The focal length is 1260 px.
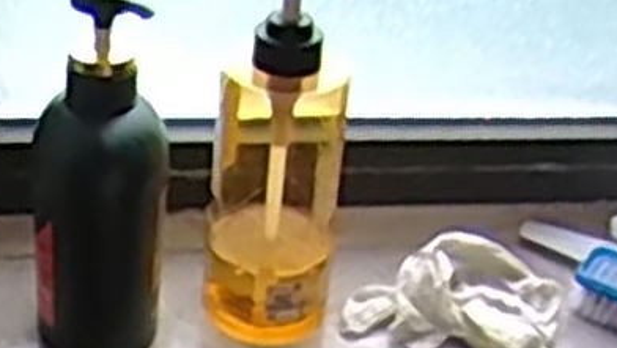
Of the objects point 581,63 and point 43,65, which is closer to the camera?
point 43,65

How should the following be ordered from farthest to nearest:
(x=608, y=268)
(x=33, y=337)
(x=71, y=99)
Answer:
1. (x=608, y=268)
2. (x=33, y=337)
3. (x=71, y=99)

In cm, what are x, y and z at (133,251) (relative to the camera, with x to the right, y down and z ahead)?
(-8.7, 3.8, 62.9)

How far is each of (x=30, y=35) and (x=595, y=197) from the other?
14.58 inches

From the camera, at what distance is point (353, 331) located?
70.5cm

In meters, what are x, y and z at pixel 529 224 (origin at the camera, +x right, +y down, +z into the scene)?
(0.140, 0.032, 0.806)

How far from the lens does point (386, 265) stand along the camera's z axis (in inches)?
30.44

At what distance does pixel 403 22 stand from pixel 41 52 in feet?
0.700

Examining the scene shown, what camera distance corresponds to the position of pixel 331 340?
70.1 centimetres

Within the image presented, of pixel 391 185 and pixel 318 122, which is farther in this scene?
pixel 391 185

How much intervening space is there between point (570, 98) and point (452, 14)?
0.111m

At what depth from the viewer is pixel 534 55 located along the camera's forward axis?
77.7 centimetres

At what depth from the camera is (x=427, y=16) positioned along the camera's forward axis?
741 millimetres

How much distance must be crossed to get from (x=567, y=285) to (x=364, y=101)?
183mm

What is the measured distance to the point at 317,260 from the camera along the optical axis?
26.75 inches

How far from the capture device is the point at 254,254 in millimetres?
699

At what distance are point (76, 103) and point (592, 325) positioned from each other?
32.6 centimetres

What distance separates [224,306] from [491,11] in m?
0.233

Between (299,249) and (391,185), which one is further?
(391,185)

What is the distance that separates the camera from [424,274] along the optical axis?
2.320 feet

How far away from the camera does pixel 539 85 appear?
0.795 meters

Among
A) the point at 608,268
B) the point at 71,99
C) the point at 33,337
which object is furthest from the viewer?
the point at 608,268

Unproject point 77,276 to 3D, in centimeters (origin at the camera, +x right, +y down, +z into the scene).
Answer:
(-11.6, 5.2, 63.7)
